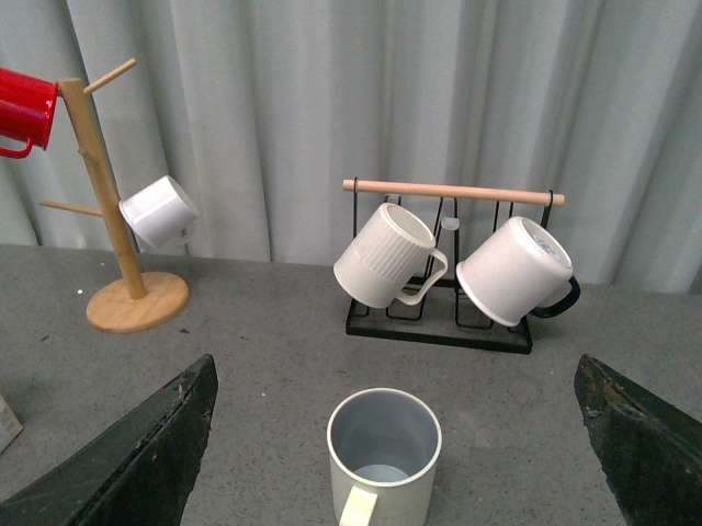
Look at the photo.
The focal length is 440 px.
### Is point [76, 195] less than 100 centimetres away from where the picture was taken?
Yes

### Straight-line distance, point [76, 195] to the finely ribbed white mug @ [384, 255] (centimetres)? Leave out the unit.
52.1

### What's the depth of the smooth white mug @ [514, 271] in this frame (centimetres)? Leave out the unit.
44.0

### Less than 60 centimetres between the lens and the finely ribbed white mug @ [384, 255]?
Yes

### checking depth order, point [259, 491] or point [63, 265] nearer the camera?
point [259, 491]

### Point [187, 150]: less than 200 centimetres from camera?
Yes

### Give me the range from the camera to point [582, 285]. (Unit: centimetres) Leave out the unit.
64.9

